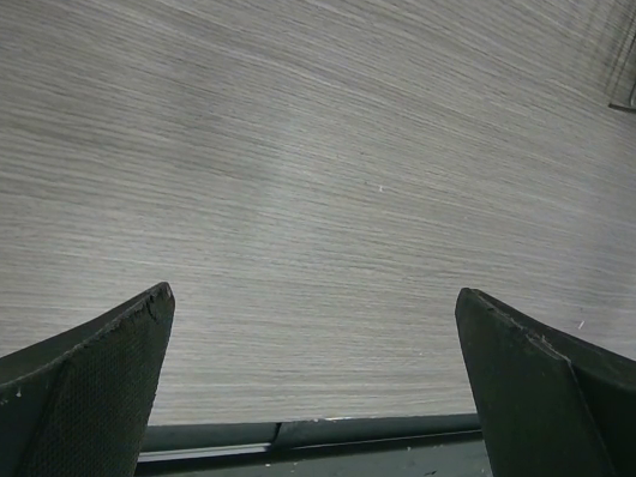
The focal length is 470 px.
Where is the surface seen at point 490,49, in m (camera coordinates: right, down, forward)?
(0.112, -0.123, 0.301)

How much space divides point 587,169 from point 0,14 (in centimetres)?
39.9

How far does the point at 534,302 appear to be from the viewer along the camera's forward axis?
404mm

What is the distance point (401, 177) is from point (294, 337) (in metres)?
0.125

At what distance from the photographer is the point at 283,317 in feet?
0.988

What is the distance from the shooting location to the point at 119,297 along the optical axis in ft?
0.833

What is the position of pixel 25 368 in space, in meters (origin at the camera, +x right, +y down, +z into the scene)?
(-0.051, 0.023, 0.082)

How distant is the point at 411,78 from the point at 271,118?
9.2 cm

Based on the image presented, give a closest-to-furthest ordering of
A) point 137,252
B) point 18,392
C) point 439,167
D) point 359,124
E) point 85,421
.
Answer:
point 18,392 < point 85,421 < point 137,252 < point 359,124 < point 439,167

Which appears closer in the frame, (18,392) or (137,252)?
(18,392)

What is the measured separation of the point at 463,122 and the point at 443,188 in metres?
0.046

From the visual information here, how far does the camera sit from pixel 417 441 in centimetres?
40.3

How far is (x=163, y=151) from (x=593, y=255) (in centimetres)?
37.9

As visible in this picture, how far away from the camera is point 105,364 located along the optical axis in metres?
0.102

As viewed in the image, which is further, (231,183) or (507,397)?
(231,183)

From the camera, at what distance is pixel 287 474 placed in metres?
0.347

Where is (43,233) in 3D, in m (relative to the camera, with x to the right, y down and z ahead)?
(-0.132, -0.003, 0.229)

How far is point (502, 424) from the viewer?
0.112 meters

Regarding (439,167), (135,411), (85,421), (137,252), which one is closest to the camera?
(85,421)

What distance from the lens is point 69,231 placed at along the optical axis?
23.3 cm

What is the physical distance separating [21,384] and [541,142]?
360mm

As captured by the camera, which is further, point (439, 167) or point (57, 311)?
point (439, 167)

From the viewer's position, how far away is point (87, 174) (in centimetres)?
22.8
